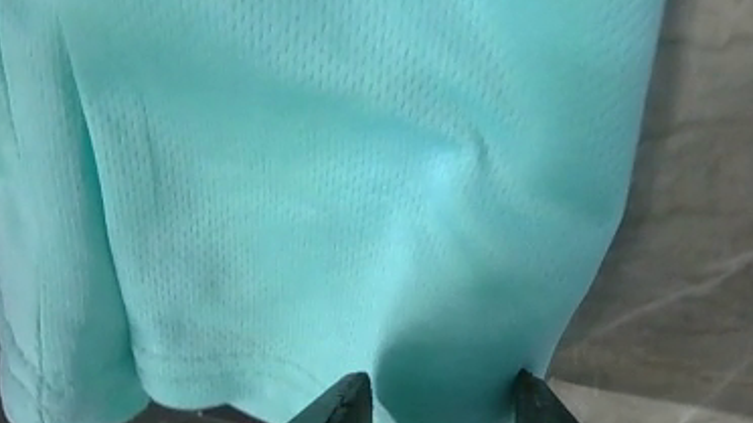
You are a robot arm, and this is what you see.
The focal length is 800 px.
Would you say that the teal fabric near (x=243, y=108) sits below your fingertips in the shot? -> no
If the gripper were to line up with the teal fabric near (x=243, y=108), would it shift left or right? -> left
